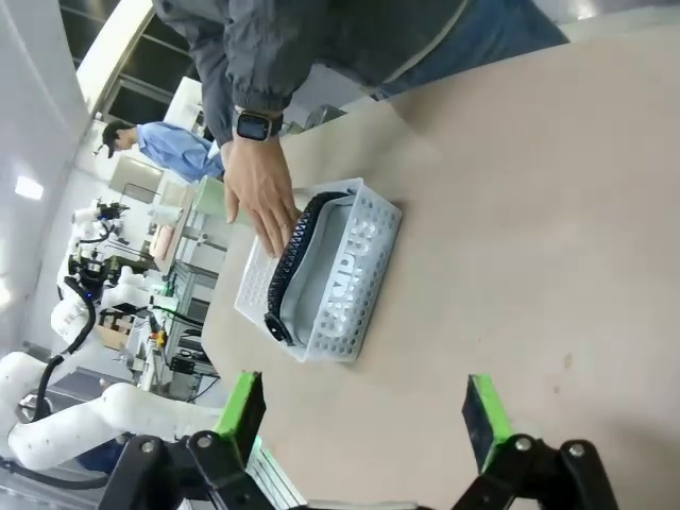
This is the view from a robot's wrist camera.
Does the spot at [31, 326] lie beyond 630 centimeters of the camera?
Nope.
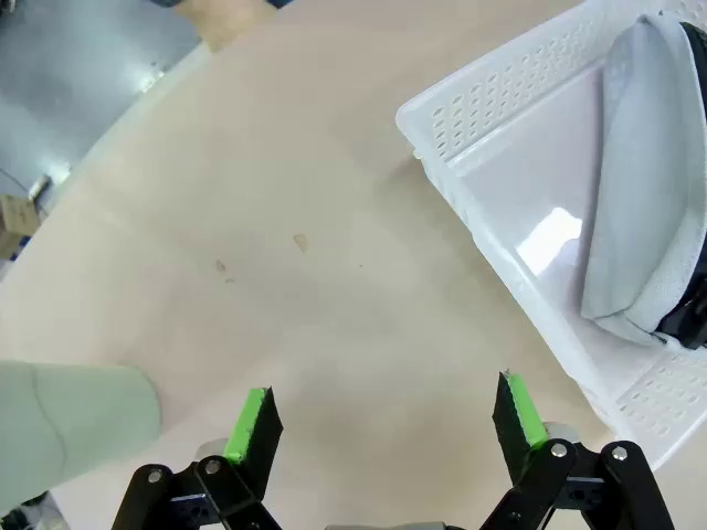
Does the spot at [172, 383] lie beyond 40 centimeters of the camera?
Nope.
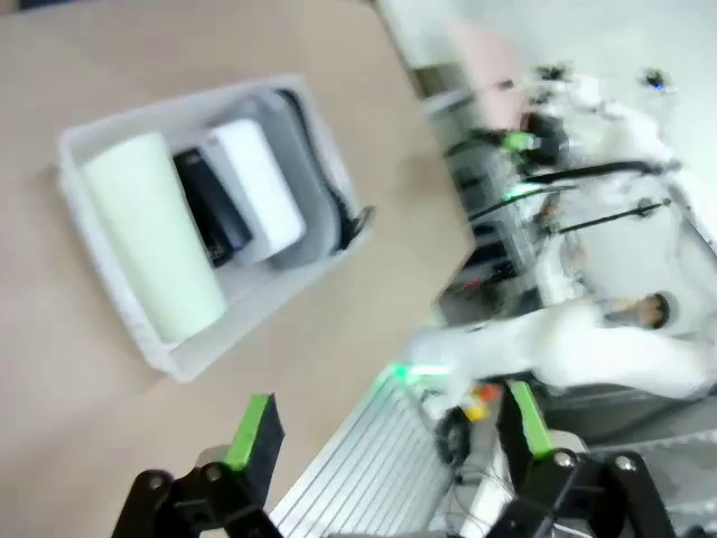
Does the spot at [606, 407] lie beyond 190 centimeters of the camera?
Yep.
